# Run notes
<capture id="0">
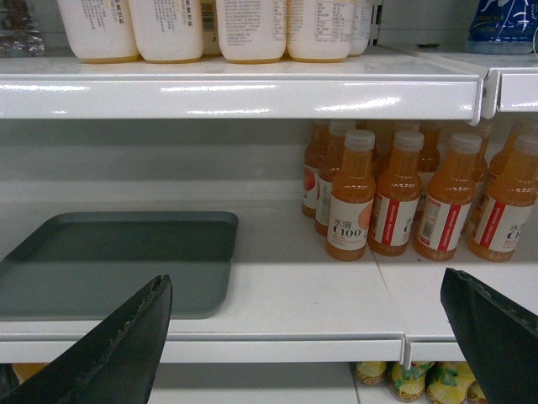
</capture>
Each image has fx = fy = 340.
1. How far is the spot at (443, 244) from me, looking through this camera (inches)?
The picture puts the spot at (443, 244) at a depth of 20.1 in.
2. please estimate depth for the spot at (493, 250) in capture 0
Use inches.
From the look of it, the spot at (493, 250) in capture 0 is 20.3 in from the camera.
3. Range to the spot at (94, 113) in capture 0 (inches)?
Seen from the camera, the spot at (94, 113) in capture 0 lies at a depth of 10.2 in.
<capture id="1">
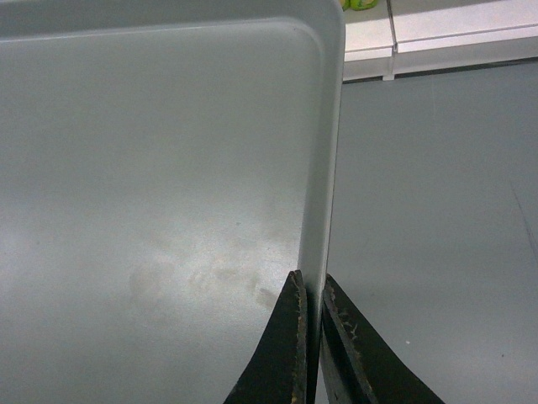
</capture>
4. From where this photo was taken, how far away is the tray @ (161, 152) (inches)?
The tray @ (161, 152) appears at a camera distance of 5.2 in.
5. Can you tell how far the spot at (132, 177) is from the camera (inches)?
Seen from the camera, the spot at (132, 177) lies at a depth of 5.1 in.
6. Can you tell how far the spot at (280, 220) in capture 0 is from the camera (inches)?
The depth at the spot at (280, 220) in capture 0 is 24.4 in.
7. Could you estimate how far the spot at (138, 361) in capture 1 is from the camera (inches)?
The depth of the spot at (138, 361) in capture 1 is 4.1 in.
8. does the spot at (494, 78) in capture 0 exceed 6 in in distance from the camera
Yes
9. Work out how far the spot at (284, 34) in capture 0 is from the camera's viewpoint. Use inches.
Looking through the camera, the spot at (284, 34) in capture 0 is about 12.3 in away.
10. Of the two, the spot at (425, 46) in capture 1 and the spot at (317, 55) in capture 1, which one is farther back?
As for the spot at (425, 46) in capture 1 and the spot at (317, 55) in capture 1, the farther away is the spot at (425, 46) in capture 1.
